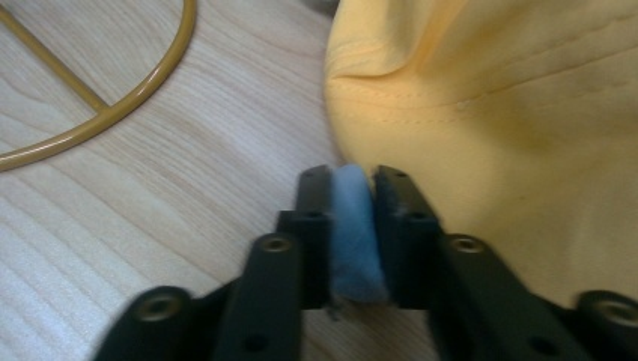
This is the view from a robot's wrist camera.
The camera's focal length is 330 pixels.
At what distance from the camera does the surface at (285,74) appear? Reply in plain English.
Looks like 5.7 inches.
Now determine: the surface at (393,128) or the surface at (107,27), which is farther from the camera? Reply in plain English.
The surface at (107,27) is the more distant one.
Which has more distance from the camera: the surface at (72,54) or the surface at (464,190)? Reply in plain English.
The surface at (72,54), I'd say.
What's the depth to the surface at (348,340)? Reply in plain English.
The depth is 4.0 inches.
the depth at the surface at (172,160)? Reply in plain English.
I'd estimate 4.8 inches.
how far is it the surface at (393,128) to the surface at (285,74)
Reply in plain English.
Looks like 2.2 inches.
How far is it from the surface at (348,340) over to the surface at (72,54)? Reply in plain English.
That's roughly 6.2 inches.
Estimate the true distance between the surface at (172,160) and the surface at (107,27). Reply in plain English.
About 3.0 inches apart.
